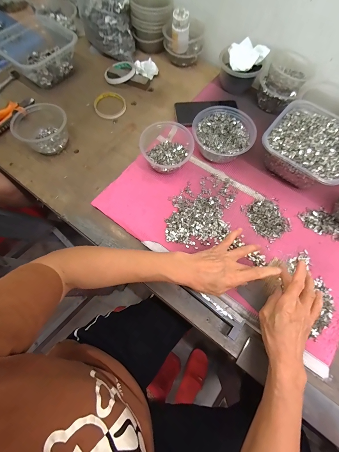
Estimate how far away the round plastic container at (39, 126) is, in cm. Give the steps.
Edges: (9, 129), (67, 129)
Physical size ≈ 13.5 cm
Size in the image = 67 - 9 = 58 px
Focal length ≈ 220 px
Distance = focal length * physical size / size in the image = 220 * 13.5 / 58 = 51.2 cm
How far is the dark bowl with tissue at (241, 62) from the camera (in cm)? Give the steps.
Edges: (250, 39), (224, 89)
Physical size ≈ 14.5 cm
Size in the image = sqrt((250 - 224)^2 + (89 - 39)^2) = 56 px
Distance = focal length * physical size / size in the image = 220 * 14.5 / 56 = 57.0 cm
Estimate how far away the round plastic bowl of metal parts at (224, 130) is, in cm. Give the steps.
Edges: (192, 133), (257, 133)
Physical size ≈ 14.8 cm
Size in the image = 257 - 192 = 65 px
Distance = focal length * physical size / size in the image = 220 * 14.8 / 65 = 50.1 cm
